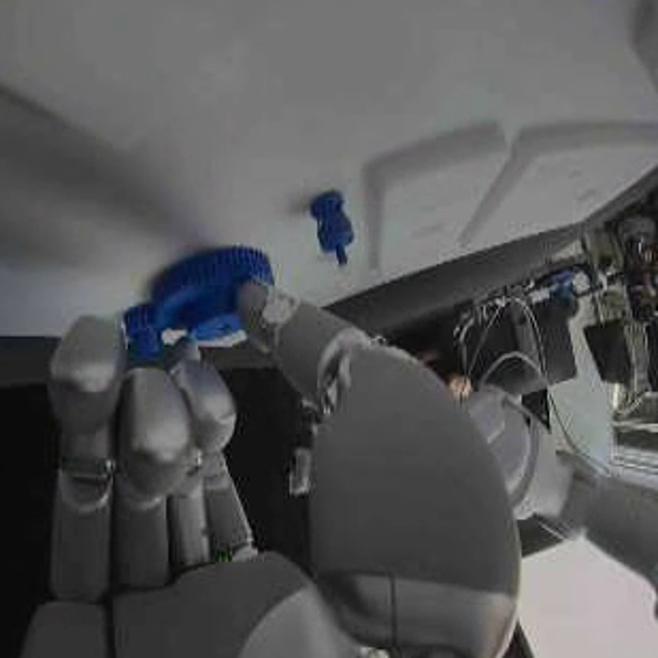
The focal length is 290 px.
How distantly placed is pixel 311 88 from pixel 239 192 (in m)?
0.04

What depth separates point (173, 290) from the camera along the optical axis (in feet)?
0.35

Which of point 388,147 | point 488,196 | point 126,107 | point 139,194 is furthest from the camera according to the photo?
point 488,196

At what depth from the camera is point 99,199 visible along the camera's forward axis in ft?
0.20

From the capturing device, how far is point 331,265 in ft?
0.60

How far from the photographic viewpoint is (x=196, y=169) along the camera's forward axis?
72 mm

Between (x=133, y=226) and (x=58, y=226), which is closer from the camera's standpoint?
(x=58, y=226)

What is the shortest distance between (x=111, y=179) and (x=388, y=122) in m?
0.08

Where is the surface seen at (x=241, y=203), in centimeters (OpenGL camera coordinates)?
(-2.9, 3.6, -9.5)

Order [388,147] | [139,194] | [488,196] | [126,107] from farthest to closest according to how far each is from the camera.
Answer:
[488,196]
[388,147]
[139,194]
[126,107]

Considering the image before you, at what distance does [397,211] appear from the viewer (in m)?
0.12

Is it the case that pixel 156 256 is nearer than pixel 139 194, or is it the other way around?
pixel 139 194

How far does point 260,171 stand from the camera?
84mm

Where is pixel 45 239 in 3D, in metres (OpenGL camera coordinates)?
(-0.081, 0.026, -0.057)

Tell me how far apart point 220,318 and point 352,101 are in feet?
0.29

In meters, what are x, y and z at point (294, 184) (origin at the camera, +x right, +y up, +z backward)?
(-0.010, 0.041, -0.097)

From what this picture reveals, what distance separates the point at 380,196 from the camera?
0.356 ft

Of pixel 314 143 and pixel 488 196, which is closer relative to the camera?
pixel 314 143

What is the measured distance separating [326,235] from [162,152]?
0.207 feet

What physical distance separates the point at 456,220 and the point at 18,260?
0.636 ft

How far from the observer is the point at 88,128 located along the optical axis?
0.04 m

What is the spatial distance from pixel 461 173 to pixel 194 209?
98mm

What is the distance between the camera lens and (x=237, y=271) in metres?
0.11
